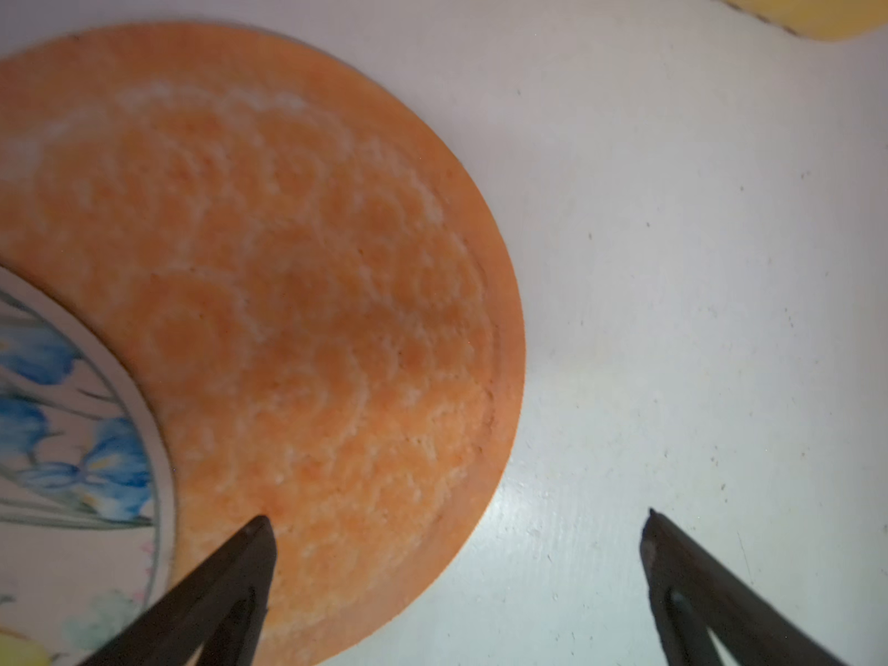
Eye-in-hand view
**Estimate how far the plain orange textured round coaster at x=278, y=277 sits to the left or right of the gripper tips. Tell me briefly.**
Estimate: 6.1cm to the left.

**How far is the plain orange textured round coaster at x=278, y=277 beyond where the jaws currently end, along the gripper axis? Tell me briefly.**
Roughly 6.2cm ahead of the tips.

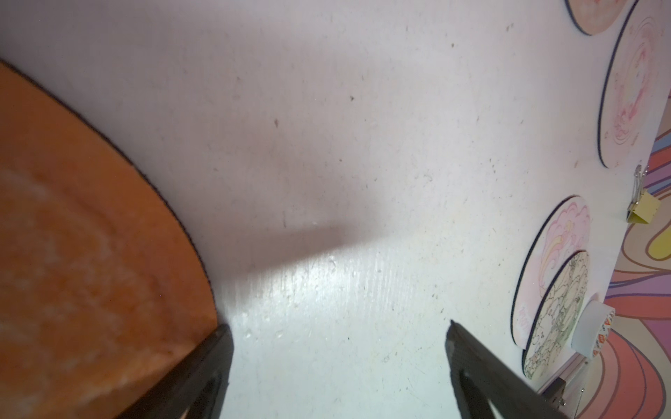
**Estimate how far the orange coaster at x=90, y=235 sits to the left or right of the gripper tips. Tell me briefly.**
Estimate: 7.1cm to the left.

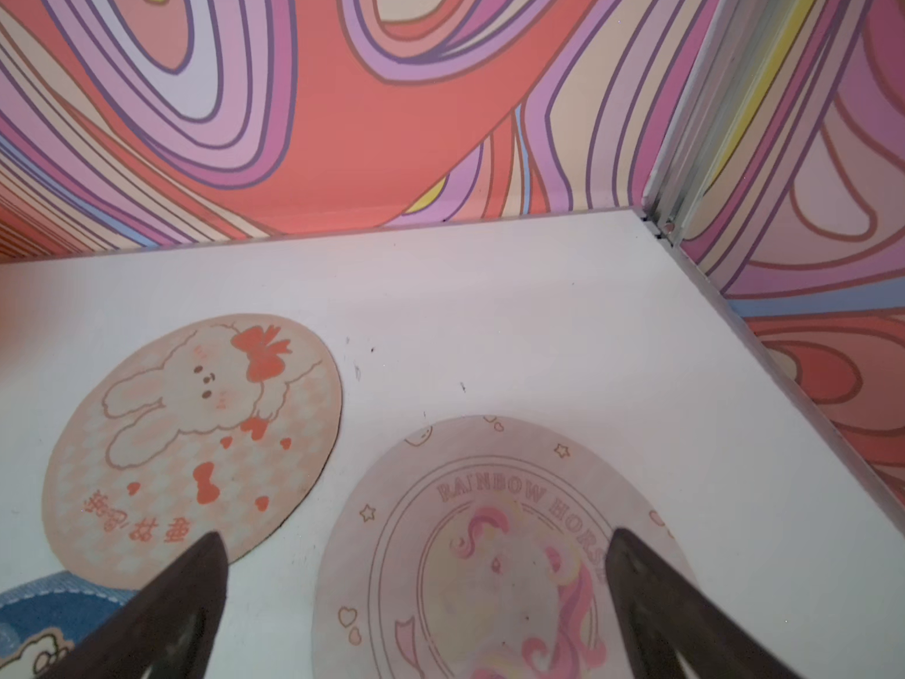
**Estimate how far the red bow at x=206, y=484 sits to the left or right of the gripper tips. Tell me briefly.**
Estimate: 12.4cm to the left.

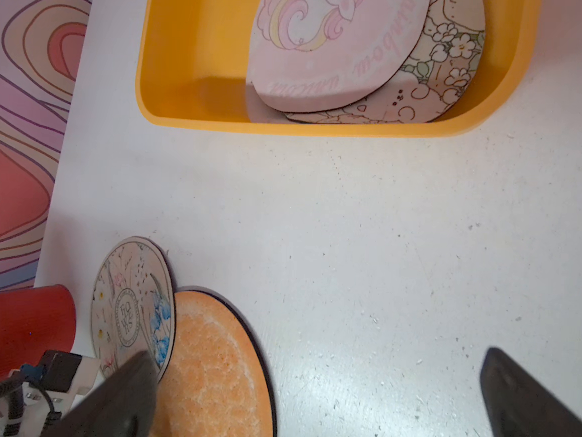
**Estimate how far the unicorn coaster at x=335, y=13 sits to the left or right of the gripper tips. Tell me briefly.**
Estimate: 0.7cm to the right.

